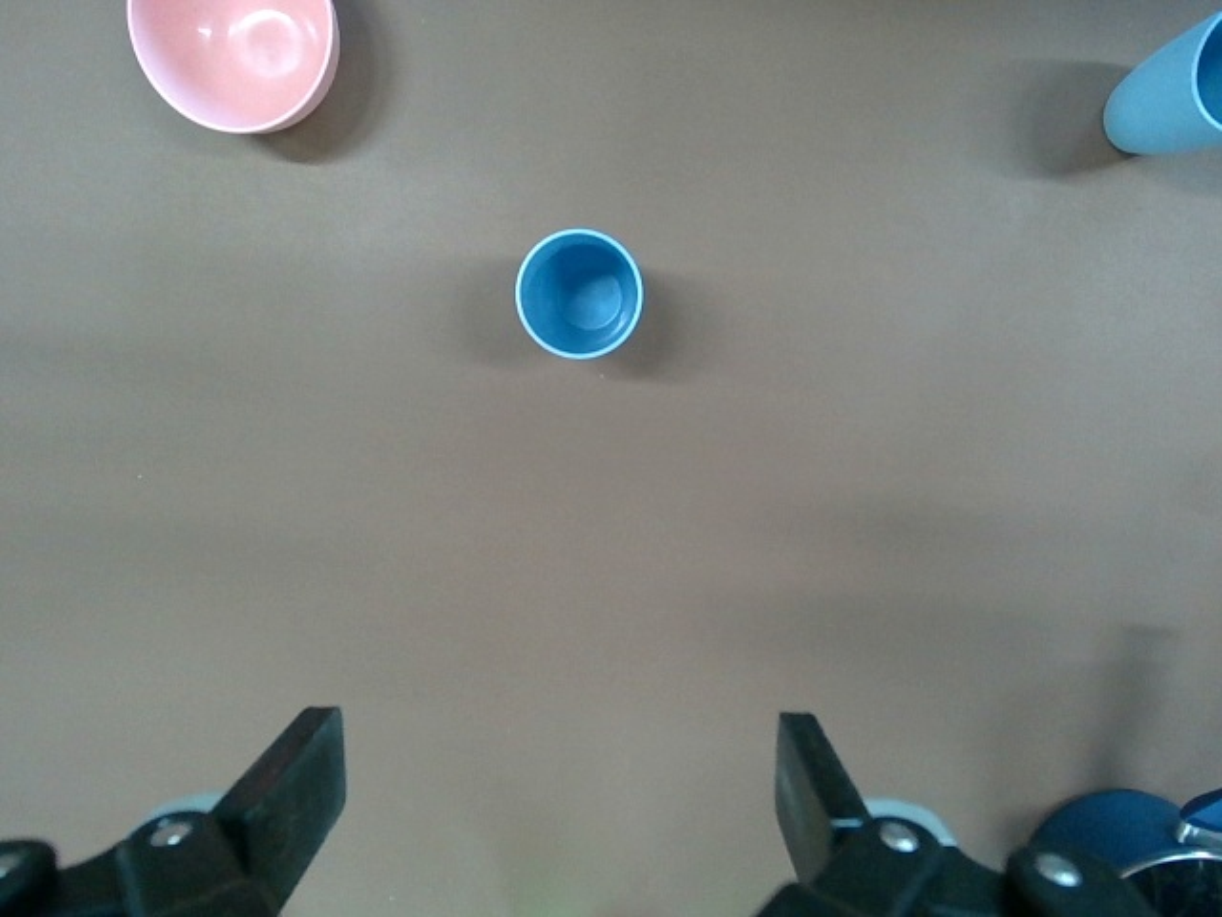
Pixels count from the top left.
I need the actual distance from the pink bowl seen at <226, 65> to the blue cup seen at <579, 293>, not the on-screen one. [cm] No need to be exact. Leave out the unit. 29
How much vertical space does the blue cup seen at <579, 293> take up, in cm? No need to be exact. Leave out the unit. 9
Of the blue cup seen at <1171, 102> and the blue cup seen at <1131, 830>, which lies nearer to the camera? blue cup seen at <1171, 102>
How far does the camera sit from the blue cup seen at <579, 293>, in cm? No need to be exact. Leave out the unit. 55
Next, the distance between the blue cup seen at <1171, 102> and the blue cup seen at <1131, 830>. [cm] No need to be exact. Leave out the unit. 54
